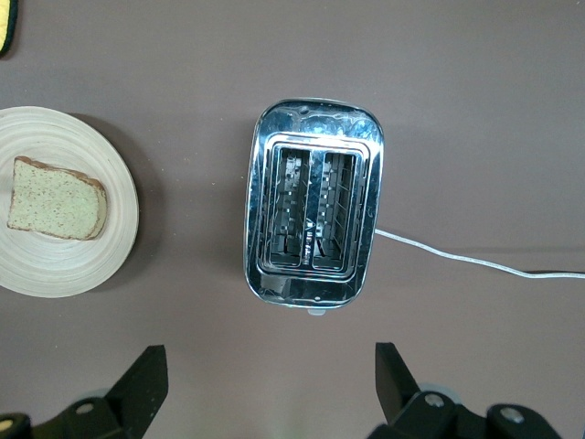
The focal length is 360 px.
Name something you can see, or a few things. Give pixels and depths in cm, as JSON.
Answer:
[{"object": "plate", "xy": [55, 265], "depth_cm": 59.4}, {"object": "toaster", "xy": [313, 215], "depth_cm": 41.6}]

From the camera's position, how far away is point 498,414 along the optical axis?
0.096 meters

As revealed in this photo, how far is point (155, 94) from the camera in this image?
0.557 m

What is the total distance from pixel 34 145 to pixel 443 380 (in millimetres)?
814

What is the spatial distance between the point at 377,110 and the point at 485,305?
1.307 feet

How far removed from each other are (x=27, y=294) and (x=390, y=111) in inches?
26.79

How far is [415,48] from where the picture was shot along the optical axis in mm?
546

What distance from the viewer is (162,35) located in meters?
0.539

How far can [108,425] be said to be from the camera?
95 millimetres

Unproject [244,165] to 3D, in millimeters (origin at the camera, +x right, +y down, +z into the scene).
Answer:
(-82, -90, 580)

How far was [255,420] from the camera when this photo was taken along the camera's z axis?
26.60 inches

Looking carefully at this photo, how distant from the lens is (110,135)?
572 millimetres

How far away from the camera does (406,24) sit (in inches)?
21.25

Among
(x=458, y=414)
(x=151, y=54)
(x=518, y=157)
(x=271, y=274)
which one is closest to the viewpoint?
(x=458, y=414)

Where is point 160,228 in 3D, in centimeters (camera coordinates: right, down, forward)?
(-22.9, 1.2, 60.2)

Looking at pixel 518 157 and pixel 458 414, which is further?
pixel 518 157

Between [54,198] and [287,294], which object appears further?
[54,198]

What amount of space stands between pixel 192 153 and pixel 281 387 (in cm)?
45.4
